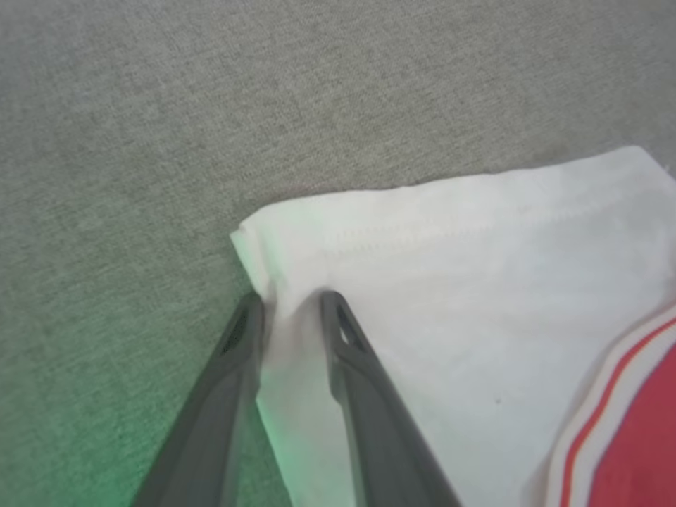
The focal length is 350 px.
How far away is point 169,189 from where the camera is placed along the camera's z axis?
0.288 ft

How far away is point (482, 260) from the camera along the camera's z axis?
0.379 feet

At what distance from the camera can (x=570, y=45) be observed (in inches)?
5.93

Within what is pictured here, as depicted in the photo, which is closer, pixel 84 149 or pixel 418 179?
pixel 84 149

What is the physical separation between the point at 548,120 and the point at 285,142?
0.101 m

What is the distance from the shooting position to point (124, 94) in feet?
0.293

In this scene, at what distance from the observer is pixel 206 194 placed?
0.297 ft

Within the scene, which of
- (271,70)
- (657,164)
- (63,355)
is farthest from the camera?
(657,164)

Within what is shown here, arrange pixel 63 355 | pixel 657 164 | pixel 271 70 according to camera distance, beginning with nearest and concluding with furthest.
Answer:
pixel 63 355 < pixel 271 70 < pixel 657 164

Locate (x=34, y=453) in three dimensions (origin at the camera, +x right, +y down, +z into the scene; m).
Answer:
(-0.069, 0.046, 0.067)

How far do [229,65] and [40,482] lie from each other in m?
0.119

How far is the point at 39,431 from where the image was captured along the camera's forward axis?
6.8cm

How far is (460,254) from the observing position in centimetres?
11.3

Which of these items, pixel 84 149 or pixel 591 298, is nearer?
pixel 84 149

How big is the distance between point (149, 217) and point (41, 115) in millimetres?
40

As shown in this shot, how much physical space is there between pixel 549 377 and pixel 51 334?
0.147 metres

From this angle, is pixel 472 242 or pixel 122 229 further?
pixel 472 242

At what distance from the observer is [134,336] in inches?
3.08

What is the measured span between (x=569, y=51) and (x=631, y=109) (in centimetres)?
3.7

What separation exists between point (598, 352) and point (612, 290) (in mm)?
24

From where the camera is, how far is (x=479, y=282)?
0.375 ft

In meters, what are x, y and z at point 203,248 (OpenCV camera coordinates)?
(-0.035, -0.001, 0.087)

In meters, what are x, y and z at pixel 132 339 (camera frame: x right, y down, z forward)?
(-0.050, 0.021, 0.078)
